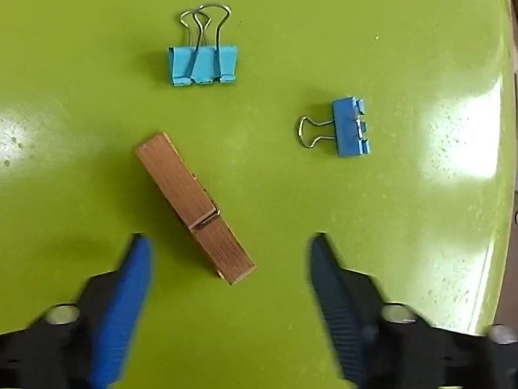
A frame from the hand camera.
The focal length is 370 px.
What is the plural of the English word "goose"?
The plural of "goose" is "geese".
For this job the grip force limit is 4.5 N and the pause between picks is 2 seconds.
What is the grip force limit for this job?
The grip force limit is 4.5 N.
From where this photo was taken, how far away is the wooden peg at (x=195, y=206)? Round it.
5 in
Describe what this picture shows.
A brown clothespin and two blue binder clips lie on a shiny green surface, with the two jaws of a gripper visible at the bottom.
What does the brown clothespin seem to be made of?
Wood, with a metal spring
